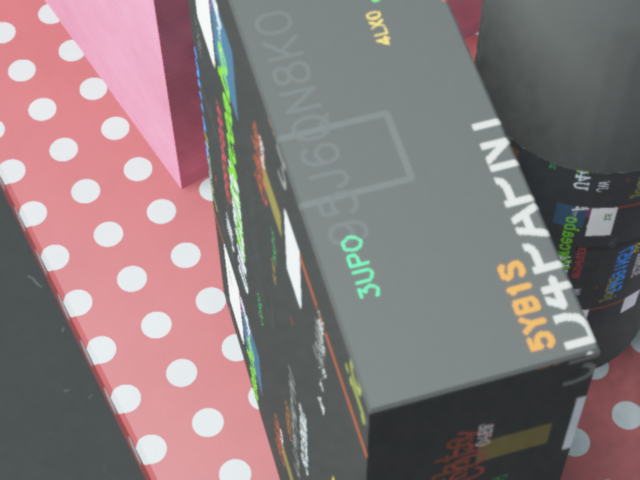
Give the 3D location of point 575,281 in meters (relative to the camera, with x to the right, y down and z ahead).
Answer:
(0.098, 0.016, 0.600)

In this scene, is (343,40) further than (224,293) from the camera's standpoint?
No

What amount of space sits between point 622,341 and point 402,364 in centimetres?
32.2

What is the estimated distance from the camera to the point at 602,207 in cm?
55.6

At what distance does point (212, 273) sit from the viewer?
0.70 metres

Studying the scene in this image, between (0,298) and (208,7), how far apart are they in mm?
1002

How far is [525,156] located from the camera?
0.55 meters

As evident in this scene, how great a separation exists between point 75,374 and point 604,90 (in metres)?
0.96

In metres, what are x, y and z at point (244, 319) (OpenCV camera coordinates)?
(-0.030, 0.031, 0.619)

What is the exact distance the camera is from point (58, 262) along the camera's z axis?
0.70 meters

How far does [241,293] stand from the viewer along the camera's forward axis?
603 mm

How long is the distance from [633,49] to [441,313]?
15.2 centimetres

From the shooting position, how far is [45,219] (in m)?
0.71

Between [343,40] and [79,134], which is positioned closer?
[343,40]

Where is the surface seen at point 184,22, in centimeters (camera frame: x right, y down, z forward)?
(-5.4, -8.7, 62.9)

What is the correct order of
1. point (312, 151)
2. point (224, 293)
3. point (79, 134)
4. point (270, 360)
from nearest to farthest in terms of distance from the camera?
1. point (312, 151)
2. point (270, 360)
3. point (224, 293)
4. point (79, 134)

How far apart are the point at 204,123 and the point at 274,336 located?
0.323 ft

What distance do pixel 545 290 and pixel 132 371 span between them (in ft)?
1.09

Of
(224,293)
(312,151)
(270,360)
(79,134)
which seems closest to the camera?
(312,151)

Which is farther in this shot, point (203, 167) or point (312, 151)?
point (203, 167)

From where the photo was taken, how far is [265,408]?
2.055ft

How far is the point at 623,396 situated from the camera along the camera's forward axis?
2.179 ft

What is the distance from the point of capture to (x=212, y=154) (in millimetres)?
577
